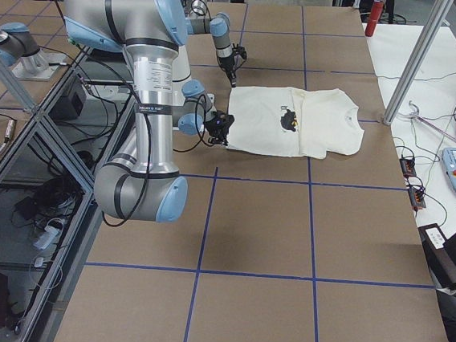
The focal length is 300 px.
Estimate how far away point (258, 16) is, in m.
2.070
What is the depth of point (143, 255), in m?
1.057
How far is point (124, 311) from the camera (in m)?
0.949
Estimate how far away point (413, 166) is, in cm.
137.8
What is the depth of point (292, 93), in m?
1.574
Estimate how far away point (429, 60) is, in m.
1.947
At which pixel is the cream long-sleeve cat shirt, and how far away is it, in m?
(274, 121), 1.453 m
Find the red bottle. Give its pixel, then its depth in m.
(376, 13), 1.979 m
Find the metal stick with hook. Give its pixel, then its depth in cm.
(416, 115), 163.3 cm
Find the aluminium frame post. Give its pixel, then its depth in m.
(440, 15), 1.016 m
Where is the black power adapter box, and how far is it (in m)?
(434, 234), 1.146 m
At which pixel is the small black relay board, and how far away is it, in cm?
(408, 165), 138.2 cm
